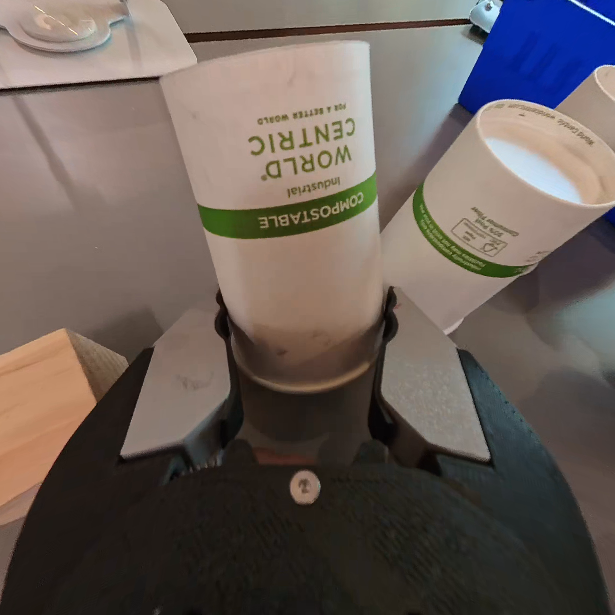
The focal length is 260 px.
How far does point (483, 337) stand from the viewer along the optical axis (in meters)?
0.19

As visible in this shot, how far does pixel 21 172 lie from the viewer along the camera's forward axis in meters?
0.19

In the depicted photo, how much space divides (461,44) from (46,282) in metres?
0.61

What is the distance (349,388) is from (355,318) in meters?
0.08

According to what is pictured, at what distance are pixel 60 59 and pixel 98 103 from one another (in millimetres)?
68

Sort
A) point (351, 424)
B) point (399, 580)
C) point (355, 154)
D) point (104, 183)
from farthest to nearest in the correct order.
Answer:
point (104, 183)
point (351, 424)
point (355, 154)
point (399, 580)

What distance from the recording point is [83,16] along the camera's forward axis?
262 mm

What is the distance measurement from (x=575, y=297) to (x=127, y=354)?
1.117 ft

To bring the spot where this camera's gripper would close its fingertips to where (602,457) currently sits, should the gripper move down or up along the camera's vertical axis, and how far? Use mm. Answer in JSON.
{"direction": "down", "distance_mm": 110}

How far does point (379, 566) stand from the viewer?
0.04 m

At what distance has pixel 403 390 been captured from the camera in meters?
0.07

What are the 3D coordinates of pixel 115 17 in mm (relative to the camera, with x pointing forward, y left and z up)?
(276, 205, 310)

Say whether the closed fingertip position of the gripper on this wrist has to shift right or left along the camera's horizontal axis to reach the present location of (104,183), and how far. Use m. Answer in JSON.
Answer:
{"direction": "left", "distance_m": 0.155}

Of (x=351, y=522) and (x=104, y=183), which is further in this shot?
(x=104, y=183)

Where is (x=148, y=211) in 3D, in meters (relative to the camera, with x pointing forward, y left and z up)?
(0.193, 0.118, 0.072)

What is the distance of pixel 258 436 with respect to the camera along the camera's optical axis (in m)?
0.14

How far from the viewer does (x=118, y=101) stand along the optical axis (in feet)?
0.78

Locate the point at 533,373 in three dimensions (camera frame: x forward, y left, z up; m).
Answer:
(0.182, -0.159, -0.047)

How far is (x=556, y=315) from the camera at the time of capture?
20.7 cm

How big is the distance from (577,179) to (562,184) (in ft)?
0.03

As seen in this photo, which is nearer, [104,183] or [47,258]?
[47,258]

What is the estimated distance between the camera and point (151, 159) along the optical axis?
21.3 cm

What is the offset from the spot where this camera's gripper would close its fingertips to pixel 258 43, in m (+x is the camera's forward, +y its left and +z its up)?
(0.162, 0.059, 0.307)

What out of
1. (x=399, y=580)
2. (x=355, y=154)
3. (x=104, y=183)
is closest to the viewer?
(x=399, y=580)

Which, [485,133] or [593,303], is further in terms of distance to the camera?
[593,303]

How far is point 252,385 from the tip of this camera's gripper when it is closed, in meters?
0.07

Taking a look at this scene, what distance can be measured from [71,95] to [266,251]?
0.30 m
